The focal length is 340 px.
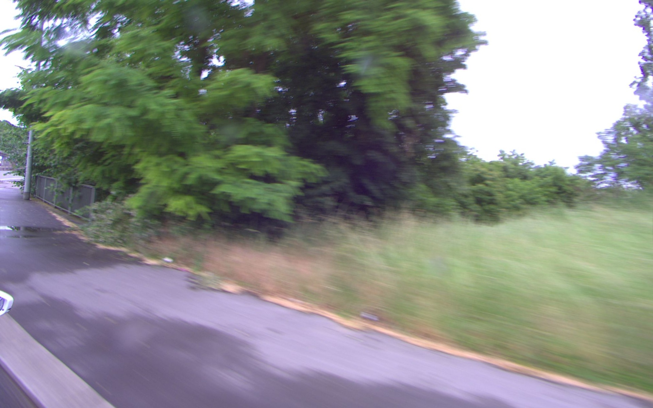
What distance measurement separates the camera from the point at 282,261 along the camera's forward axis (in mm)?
5234

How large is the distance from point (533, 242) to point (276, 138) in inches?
222

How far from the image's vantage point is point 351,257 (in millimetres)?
5337

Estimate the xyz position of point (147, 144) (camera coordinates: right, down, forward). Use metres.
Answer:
(-3.15, -1.16, 5.87)

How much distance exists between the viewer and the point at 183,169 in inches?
219

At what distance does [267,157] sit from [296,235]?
6.02 feet

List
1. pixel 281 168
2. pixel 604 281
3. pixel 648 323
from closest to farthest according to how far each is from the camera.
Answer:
pixel 648 323 → pixel 604 281 → pixel 281 168

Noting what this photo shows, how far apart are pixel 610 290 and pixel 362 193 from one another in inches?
288

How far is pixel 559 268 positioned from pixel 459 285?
2.02 meters

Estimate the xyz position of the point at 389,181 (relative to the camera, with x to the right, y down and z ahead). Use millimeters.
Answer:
(1687, -844, 9199)

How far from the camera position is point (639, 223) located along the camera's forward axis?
27.3ft

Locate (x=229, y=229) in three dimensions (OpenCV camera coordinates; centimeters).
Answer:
(-203, 32, 692)

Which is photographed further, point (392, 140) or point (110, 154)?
point (110, 154)

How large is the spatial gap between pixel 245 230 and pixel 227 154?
151 centimetres

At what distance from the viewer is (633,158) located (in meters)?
12.4

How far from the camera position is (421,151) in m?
8.96

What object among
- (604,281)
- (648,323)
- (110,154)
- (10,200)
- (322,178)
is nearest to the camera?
(648,323)

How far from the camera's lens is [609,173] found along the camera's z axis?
13126 millimetres

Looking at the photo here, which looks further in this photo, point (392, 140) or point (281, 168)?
point (392, 140)

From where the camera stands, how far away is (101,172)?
831 cm

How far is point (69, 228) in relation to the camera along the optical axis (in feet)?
27.6

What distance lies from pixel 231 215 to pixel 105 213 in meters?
3.34
